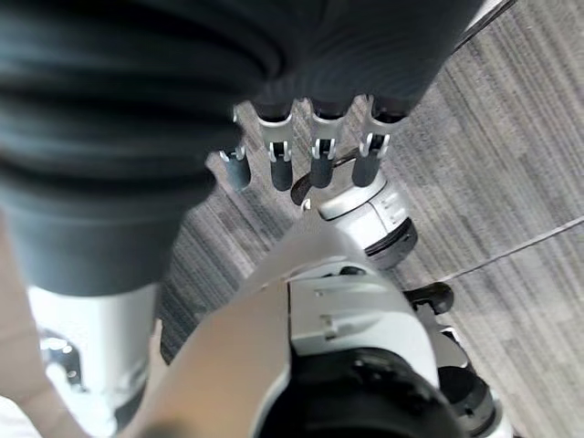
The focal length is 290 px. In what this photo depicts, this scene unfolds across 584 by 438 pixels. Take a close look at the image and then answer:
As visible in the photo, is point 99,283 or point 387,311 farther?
point 387,311

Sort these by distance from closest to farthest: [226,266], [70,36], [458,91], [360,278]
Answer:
[70,36]
[360,278]
[458,91]
[226,266]

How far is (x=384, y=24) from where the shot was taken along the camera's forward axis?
6.5cm

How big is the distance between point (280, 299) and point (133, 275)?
3.15 inches

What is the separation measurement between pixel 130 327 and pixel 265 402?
4.7cm

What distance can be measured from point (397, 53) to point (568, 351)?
2.450ft

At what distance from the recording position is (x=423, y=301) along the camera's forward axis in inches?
22.62

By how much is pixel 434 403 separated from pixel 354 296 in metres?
0.04

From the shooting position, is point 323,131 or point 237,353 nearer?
point 237,353

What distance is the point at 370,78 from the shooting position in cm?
8.2

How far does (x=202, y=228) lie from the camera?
71.3 cm

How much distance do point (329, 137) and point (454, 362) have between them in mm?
389

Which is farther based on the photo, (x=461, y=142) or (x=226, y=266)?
(x=226, y=266)

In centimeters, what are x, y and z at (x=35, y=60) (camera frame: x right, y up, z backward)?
(-3.2, 2.3, -3.8)

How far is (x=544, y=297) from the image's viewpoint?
0.52 m

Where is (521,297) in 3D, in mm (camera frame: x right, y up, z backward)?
(450, -119, -535)

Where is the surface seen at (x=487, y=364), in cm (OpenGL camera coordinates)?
(43.5, -27.3, -60.2)

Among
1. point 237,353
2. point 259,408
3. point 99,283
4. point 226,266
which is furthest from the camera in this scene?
point 226,266

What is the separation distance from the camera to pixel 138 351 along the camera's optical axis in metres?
0.08

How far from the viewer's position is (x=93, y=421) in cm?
8.1

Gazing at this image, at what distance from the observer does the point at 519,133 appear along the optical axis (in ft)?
1.49

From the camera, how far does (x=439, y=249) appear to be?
0.55 m

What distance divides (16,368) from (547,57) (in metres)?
0.90
